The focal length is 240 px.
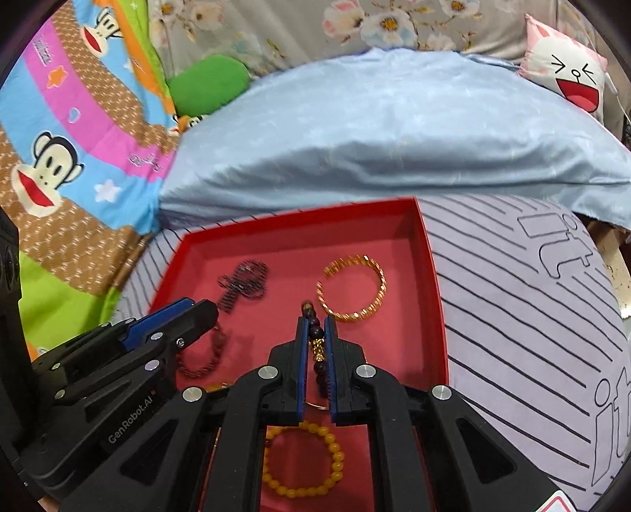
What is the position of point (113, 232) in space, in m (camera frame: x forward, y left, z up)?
(0.352, 0.398, 0.063)

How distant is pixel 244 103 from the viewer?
640mm

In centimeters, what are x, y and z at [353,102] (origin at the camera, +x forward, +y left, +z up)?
(38.5, -6.8, 30.7)

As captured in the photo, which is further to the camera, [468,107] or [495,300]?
[468,107]

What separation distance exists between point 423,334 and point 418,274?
0.050m

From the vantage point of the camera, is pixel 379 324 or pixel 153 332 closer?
pixel 153 332

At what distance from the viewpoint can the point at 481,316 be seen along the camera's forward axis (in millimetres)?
151

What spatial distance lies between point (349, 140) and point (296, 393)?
30.7 centimetres

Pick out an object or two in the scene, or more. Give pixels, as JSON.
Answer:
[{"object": "dark beaded bracelet", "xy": [316, 335]}]

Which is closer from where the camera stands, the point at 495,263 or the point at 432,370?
the point at 432,370

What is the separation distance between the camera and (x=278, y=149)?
1.077 feet

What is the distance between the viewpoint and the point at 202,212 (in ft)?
1.350

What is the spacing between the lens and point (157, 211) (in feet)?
1.326

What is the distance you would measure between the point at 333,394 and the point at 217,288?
206 mm

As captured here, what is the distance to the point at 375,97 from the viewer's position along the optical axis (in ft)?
1.253

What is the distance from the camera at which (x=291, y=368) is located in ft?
0.277

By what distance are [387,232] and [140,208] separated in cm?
44.6

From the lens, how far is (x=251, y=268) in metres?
0.233
